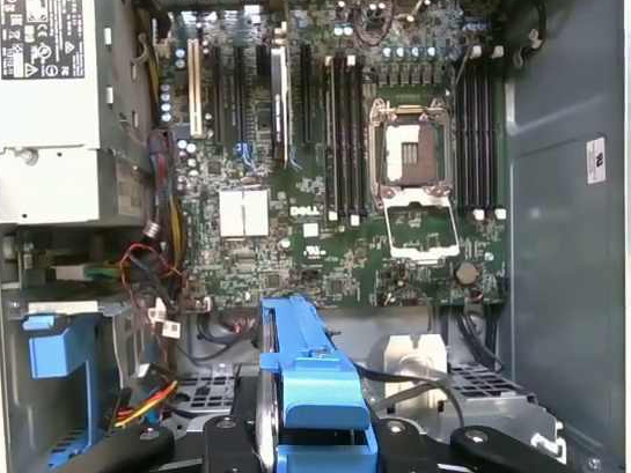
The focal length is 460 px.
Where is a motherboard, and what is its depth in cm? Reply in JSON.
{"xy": [334, 124], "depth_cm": 43.3}
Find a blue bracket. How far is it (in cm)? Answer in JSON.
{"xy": [64, 346], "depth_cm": 29.4}
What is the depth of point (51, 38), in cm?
27.9
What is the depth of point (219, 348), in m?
0.453
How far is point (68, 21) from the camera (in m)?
0.279
